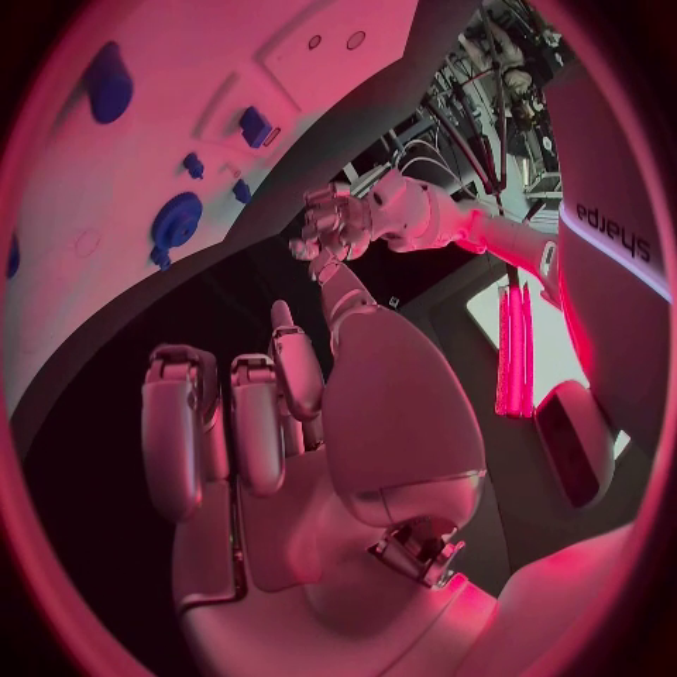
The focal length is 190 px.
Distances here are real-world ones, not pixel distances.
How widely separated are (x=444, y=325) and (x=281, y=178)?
2.50 metres

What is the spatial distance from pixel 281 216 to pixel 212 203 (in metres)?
0.39

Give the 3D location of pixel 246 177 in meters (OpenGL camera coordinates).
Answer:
(-0.117, 0.175, -0.206)

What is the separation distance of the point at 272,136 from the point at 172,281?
259mm

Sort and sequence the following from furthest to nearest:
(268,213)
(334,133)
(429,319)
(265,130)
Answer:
(429,319) > (268,213) > (334,133) > (265,130)

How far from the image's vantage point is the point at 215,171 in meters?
0.15

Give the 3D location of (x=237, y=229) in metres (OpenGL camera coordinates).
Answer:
(-0.201, 0.185, -0.347)

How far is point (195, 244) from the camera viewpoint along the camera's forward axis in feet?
0.76

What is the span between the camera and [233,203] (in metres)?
0.24

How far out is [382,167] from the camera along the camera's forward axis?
1272 mm

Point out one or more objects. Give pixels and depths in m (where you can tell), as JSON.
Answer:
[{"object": "wheel", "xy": [175, 219], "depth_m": 0.137}, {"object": "board", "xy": [281, 100]}]

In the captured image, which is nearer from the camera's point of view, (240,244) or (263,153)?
(263,153)

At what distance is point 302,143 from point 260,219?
0.712 feet

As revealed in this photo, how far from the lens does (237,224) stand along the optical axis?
1.075 ft

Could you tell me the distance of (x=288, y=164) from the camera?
0.887ft

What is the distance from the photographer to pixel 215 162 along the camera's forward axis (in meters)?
0.14

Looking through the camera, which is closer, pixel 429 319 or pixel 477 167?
pixel 477 167

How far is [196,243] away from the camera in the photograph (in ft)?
0.76
